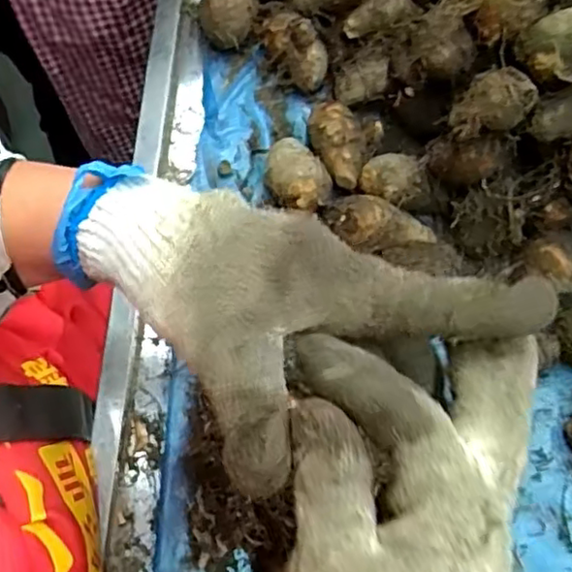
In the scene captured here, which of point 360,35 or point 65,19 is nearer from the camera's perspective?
point 360,35

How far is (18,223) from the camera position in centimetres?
26.4

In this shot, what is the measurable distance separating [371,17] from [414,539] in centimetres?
39.1

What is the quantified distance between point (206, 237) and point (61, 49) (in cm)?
46.7

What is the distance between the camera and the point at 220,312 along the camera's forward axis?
24.2 centimetres

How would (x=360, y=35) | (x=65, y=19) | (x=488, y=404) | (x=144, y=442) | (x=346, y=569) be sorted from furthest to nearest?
1. (x=65, y=19)
2. (x=360, y=35)
3. (x=144, y=442)
4. (x=488, y=404)
5. (x=346, y=569)

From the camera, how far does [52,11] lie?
576 mm

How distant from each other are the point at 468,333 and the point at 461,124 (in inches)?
8.03

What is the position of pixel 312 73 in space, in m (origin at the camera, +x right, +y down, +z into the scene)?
(0.020, -0.164, 0.511)

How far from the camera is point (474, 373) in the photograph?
0.814 ft

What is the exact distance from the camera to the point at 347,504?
0.719 feet

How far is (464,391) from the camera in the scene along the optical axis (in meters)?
0.25

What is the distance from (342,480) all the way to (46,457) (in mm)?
181

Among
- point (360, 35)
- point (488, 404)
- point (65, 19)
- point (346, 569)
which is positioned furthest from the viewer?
point (65, 19)

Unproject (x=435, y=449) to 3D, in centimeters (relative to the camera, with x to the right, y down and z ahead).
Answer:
(4.9, 5.4, 21.6)

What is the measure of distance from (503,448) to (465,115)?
23.8 centimetres

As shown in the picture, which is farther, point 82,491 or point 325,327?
point 82,491

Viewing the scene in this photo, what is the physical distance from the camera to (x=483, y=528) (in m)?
0.21

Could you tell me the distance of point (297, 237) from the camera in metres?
0.24

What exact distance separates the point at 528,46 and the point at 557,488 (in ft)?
0.92

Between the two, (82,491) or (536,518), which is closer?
(82,491)

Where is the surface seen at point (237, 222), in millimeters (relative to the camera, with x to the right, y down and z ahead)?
(-19, -24, 251)

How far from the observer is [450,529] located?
0.685 ft
